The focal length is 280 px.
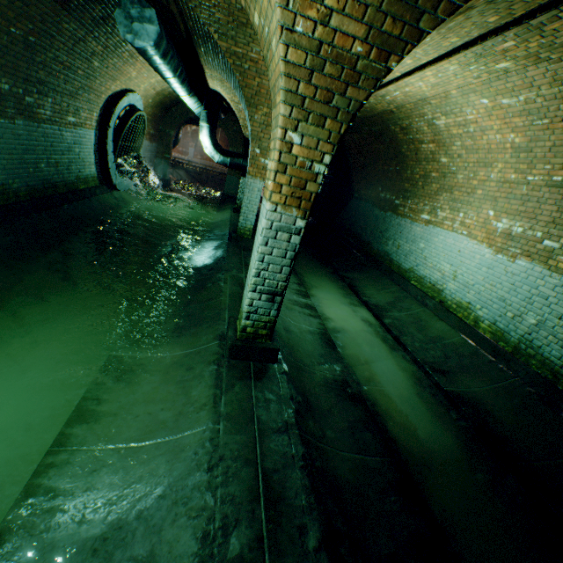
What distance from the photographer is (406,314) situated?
6977mm

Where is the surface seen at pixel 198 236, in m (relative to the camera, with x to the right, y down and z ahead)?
(-2.63, -1.43, 8.91)

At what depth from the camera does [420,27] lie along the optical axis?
6.81 feet

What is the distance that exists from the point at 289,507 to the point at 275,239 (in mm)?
2282

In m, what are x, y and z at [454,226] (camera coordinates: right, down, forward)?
(4.20, -1.33, 6.83)

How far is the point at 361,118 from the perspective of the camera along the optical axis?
28.4 feet

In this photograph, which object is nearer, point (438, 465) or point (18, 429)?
point (18, 429)

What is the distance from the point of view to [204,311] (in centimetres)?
450

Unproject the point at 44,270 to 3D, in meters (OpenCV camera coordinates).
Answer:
(-4.05, -0.19, 4.81)

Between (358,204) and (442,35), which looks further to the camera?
(358,204)

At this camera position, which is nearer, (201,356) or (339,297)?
(201,356)

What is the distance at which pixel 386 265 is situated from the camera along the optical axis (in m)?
9.33

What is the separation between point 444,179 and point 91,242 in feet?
28.5

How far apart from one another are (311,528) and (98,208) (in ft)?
31.0

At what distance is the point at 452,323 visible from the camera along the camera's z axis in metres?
6.31

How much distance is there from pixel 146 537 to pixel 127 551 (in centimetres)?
11

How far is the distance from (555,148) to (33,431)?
7696mm

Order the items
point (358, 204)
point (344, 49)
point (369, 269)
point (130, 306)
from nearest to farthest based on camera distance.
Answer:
point (344, 49) < point (130, 306) < point (369, 269) < point (358, 204)

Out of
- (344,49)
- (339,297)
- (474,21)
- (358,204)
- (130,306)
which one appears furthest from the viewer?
(358,204)

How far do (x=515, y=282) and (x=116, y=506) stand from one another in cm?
661

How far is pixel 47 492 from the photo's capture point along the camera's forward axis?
6.74 feet

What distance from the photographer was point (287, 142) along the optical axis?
2.56m

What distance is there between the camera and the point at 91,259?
5895 mm
